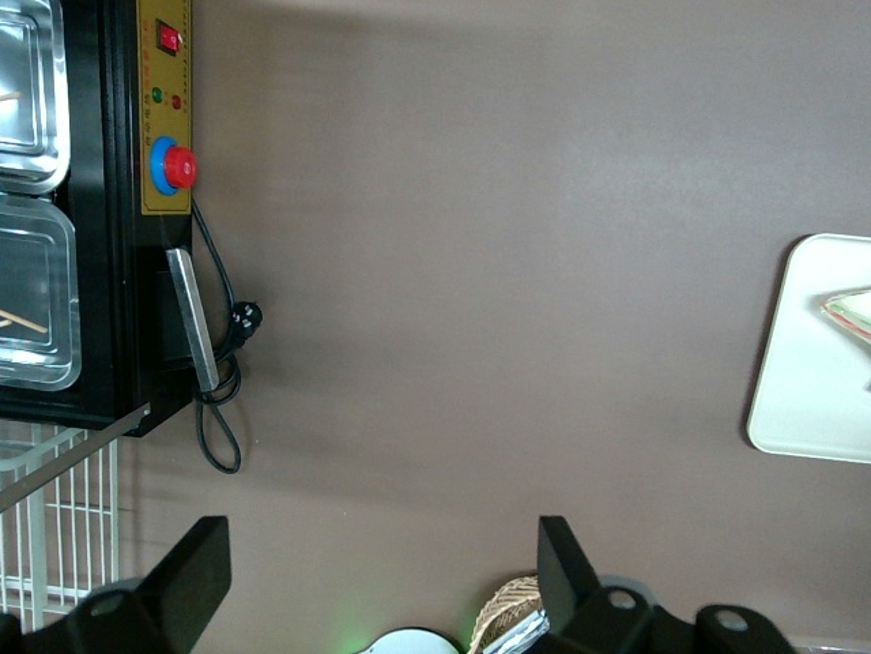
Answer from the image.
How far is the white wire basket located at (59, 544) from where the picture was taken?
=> Somewhere near 27.6 inches.
